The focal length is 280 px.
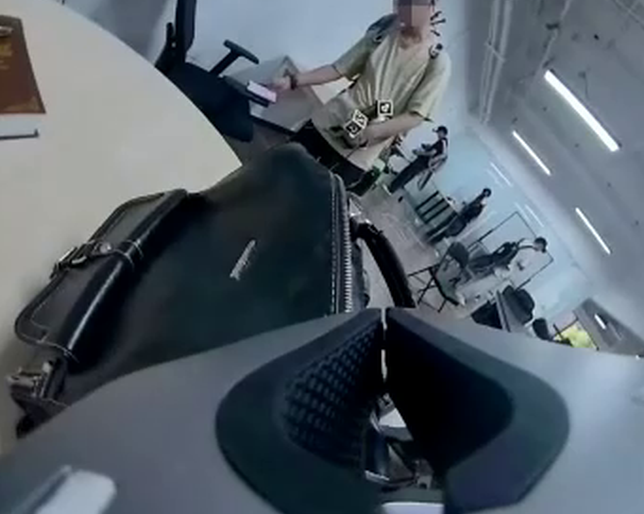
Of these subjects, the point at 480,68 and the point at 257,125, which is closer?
the point at 257,125

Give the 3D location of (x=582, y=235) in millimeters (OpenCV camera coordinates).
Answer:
(4821, -89, 4062)

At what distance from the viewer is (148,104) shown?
0.523 meters

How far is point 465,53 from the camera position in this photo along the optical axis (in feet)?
10.076

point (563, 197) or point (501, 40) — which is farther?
point (563, 197)

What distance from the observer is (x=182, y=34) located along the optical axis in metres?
0.902

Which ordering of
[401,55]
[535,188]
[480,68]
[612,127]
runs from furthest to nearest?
[535,188] > [480,68] > [612,127] > [401,55]

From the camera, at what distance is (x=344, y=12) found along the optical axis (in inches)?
68.35

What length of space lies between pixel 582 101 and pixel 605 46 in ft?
2.539

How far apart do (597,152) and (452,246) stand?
137.39 inches

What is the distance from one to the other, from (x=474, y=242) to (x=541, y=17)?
11.881ft

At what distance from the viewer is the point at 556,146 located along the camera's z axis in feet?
12.535

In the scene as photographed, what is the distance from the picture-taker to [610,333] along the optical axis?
399.7 cm

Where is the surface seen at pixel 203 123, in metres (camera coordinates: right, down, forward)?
(-0.314, -0.317, 0.659)

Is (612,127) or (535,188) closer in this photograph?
(612,127)

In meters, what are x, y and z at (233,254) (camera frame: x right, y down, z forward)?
(-0.062, -0.001, 0.204)

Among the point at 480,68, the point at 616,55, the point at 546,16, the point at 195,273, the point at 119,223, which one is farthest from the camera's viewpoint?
the point at 480,68

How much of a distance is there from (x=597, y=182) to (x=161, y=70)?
6287 millimetres

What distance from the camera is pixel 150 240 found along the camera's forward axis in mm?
229

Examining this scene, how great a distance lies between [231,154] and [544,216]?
5.542m

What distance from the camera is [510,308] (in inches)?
110.94

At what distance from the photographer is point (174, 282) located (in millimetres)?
200

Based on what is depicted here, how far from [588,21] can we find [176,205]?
3982 millimetres
